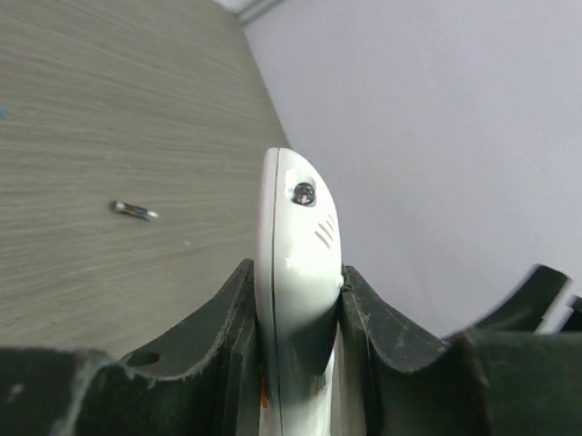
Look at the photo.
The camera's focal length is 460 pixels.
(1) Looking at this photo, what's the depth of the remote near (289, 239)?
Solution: 10.4 centimetres.
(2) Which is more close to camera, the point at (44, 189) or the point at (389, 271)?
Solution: The point at (44, 189).
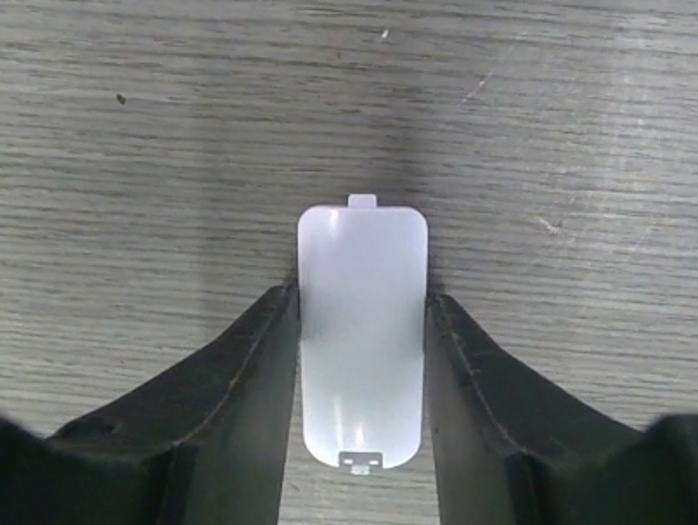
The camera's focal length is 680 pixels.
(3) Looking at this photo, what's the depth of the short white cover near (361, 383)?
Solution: 15.0 centimetres.
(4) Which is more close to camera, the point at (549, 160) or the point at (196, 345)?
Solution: The point at (549, 160).
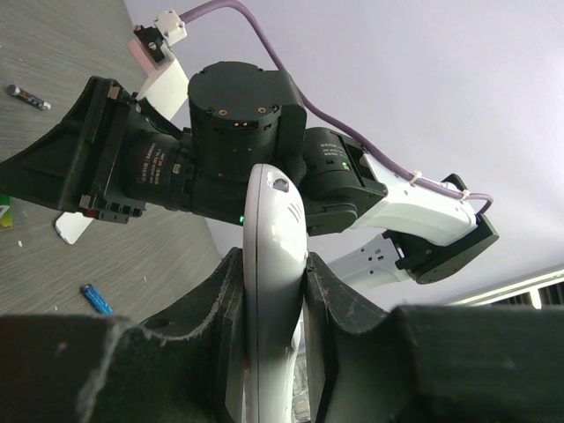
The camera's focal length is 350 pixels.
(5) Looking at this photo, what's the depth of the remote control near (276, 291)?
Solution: 10.4 centimetres.
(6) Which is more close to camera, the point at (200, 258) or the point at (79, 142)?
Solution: The point at (79, 142).
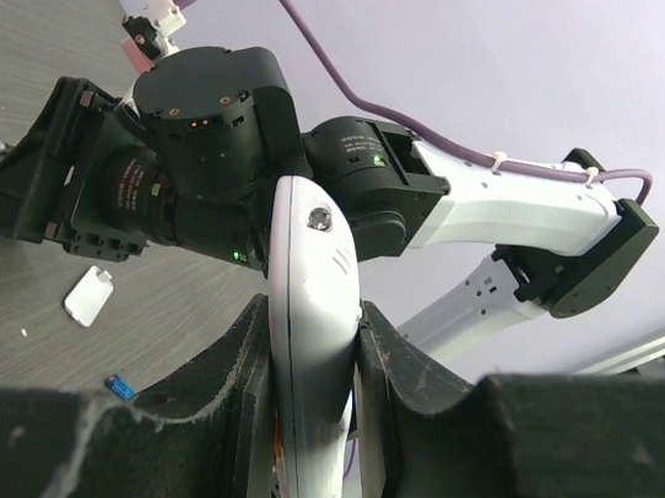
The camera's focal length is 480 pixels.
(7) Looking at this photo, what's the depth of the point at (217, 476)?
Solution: 6.8 centimetres.
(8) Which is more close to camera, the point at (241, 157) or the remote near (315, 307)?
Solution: The remote near (315, 307).
